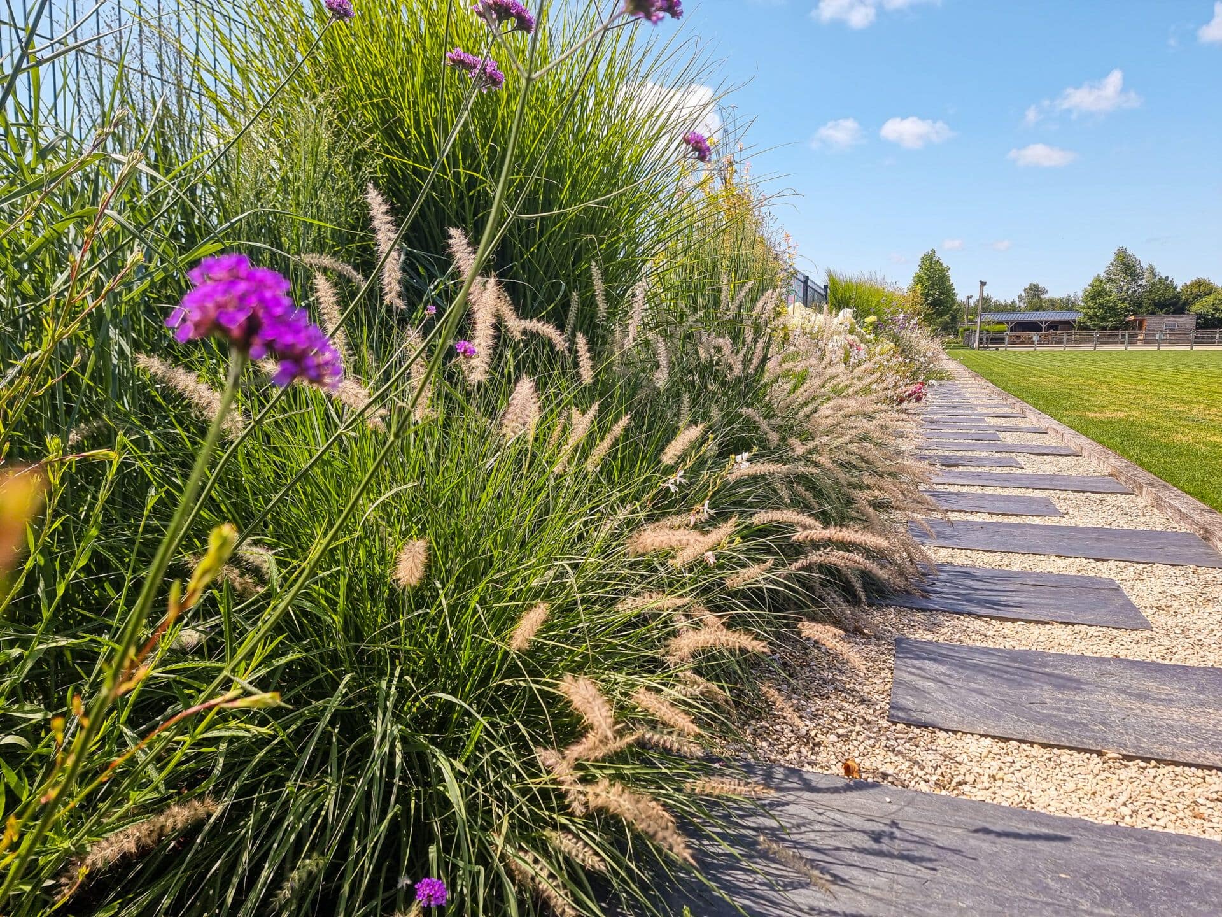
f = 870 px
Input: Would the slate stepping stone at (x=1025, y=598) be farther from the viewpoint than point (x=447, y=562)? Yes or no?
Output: Yes
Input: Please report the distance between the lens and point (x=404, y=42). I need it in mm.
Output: About 2520 millimeters from the camera.
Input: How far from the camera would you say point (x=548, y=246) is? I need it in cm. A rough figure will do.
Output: Roughly 255 centimeters.
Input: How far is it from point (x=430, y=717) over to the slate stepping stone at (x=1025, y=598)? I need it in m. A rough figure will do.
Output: Just about 1.87 meters.
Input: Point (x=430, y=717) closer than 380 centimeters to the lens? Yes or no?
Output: Yes
